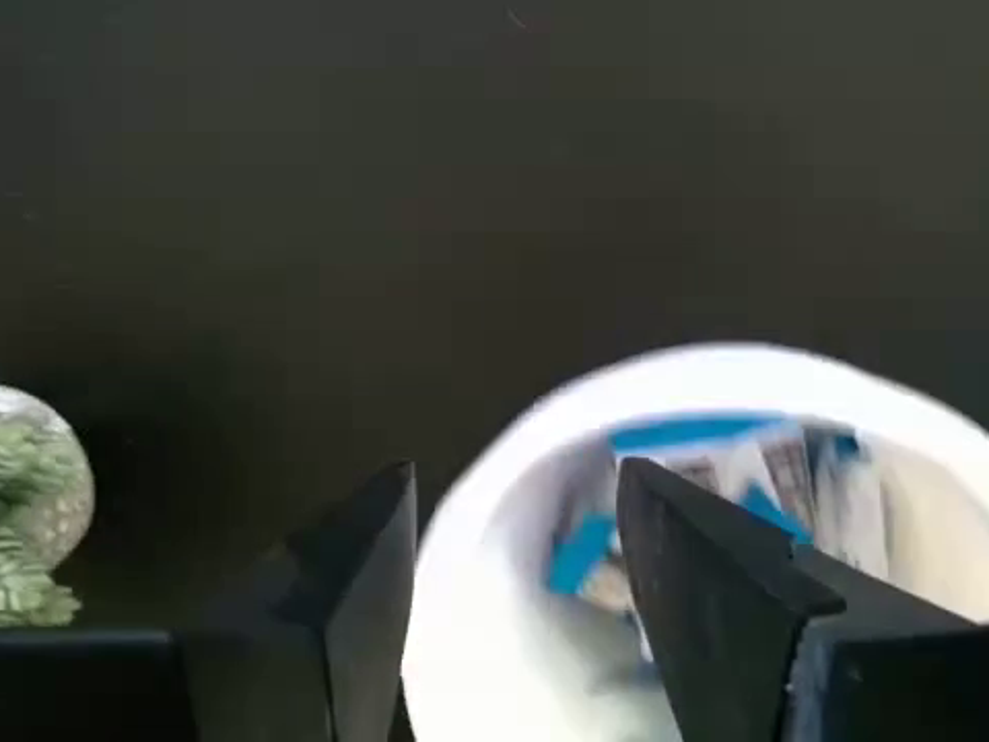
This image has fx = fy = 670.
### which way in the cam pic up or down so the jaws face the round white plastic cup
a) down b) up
a

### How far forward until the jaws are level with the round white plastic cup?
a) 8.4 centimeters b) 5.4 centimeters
b

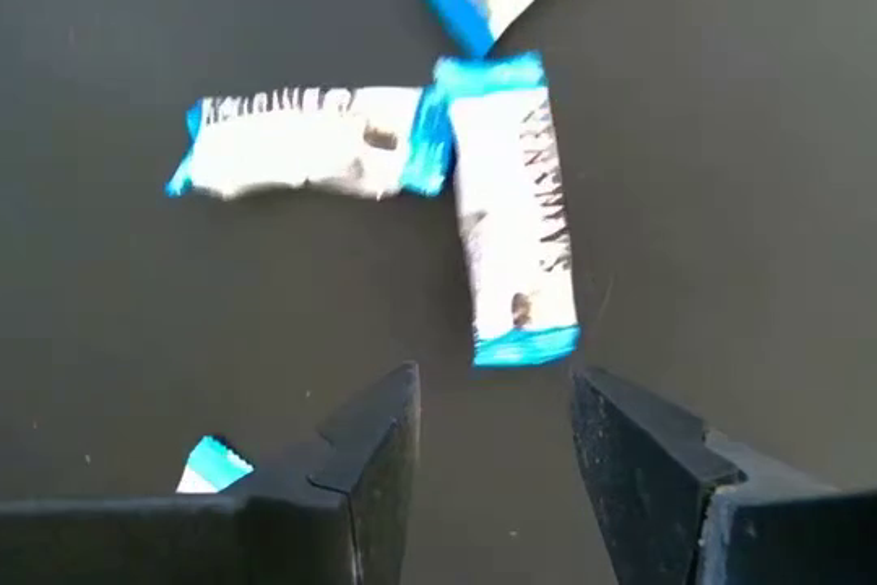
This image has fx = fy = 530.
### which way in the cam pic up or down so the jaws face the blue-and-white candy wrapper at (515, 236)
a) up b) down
a

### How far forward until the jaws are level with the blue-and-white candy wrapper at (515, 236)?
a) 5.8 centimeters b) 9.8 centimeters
a

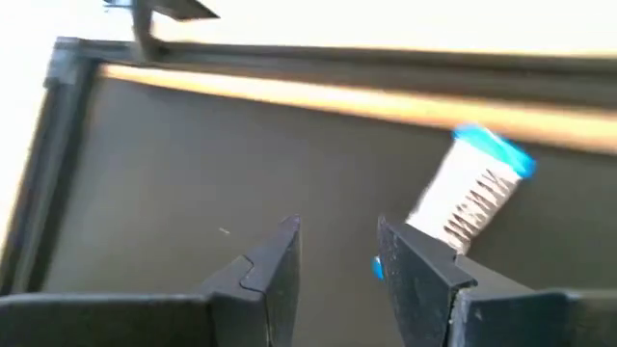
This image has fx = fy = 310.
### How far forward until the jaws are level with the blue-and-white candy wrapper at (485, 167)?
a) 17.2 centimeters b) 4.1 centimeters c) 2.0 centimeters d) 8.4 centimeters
b

